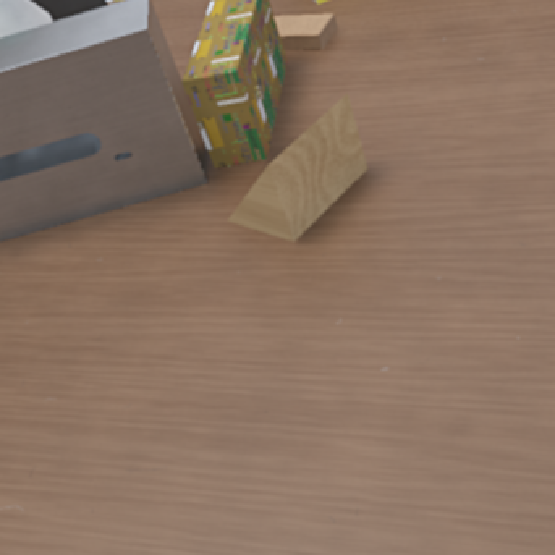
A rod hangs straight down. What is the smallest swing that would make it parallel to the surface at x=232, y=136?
0 deg.
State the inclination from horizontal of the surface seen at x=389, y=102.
0 deg.
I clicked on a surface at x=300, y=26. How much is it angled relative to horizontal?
1 deg.
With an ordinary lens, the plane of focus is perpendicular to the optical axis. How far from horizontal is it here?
52 deg.
